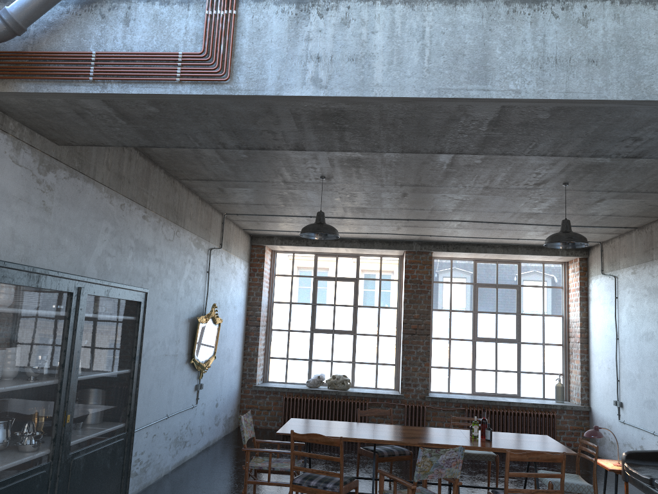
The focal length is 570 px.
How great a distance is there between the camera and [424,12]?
140 inches

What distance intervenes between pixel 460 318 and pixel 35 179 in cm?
944

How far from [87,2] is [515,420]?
10.1 meters

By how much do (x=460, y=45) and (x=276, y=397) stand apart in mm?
9256

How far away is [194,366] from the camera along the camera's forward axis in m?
8.59

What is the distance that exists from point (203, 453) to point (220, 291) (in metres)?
2.62

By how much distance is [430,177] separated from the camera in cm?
692

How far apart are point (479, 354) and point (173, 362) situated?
6.85 m

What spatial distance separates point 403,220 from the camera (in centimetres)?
962

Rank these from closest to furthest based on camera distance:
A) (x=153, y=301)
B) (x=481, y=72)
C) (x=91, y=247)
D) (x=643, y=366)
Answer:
1. (x=481, y=72)
2. (x=91, y=247)
3. (x=153, y=301)
4. (x=643, y=366)

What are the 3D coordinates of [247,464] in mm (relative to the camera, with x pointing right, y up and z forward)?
(-903, -2398, 6282)

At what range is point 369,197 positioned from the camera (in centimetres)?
810

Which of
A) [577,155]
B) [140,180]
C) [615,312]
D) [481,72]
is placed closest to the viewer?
[481,72]

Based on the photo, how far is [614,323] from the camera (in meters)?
9.90

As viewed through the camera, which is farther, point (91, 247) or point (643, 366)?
point (643, 366)

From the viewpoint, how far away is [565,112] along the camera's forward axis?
11.7 ft

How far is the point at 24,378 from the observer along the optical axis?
3557 mm

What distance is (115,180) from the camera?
5867 mm

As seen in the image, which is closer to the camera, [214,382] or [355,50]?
[355,50]

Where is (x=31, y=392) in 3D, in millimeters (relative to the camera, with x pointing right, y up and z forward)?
(-1900, -926, 3642)

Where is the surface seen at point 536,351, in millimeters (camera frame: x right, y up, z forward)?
(4351, -2186, 11927)

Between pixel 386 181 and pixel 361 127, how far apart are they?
3.23m
